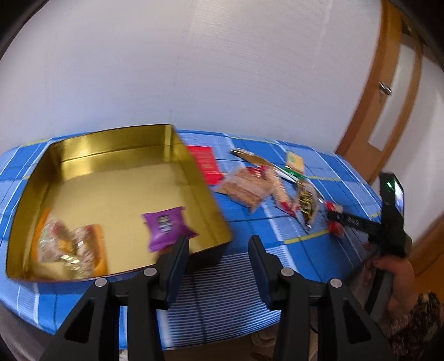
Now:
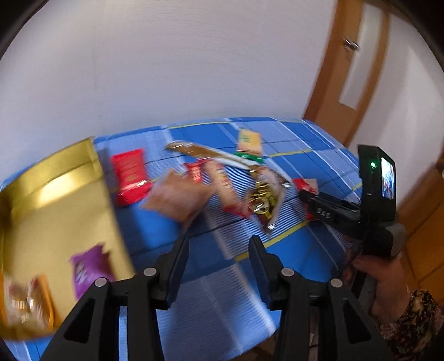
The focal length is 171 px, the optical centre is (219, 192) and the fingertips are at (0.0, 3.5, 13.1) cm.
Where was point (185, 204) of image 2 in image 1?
[255, 194]
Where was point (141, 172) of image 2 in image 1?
[213, 164]
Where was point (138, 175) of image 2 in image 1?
[212, 166]
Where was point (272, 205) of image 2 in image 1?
[312, 210]
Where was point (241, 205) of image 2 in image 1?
[291, 204]
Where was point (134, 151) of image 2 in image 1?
[205, 147]
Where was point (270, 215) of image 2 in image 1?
[310, 216]
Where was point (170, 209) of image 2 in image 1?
[242, 195]
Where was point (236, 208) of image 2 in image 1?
[288, 205]
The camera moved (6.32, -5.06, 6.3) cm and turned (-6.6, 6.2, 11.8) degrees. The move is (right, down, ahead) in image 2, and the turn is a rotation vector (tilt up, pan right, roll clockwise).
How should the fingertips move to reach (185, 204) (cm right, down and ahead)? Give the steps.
Same point in image 1: (255, 194)
Lens distortion: small
Without the rotation = (255, 194) rotated by (6.6, -6.2, -11.8) degrees = (234, 169)
Parallax in x = 234 - 185 = 49 px
Pixels from centre = 234 - 219 = 15 px
Depth = (focal length * move right - pixels from centre * move ahead) / parallax = (171 * 6.32 - 15 * 6.3) / 49 = (1080.72 - 94.5) / 49 = 986.22 / 49 = 20.1 cm
Right of the camera = (x - centre x) * depth / focal length = (185 - 219) * 20.1 / 171 = -4.0 cm
Down from the camera = (y - centre y) * depth / focal length = (204 - 192) * 20.1 / 171 = 1.4 cm
From the fingertips = (right, down, depth) - fingertips = (-4.0, 1.4, 20.1) - (0.0, 3.5, 13.1) = (-4.0, -2.1, 7.0) cm
If I closed now, would that point be between the fingertips? no
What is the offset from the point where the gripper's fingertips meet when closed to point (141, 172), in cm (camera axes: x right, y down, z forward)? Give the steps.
Same point in image 1: (213, 164)
Lens distortion: too large to triangulate
Depth: about 23.8 cm
Right of the camera: about -11.8 cm
Down from the camera: about -3.1 cm
From the fingertips = (right, down, depth) - fingertips = (-11.8, -3.1, 23.8) - (0.0, 3.5, 13.1) = (-11.8, -6.6, 10.7) cm
If I closed now, would that point be between the fingertips? no
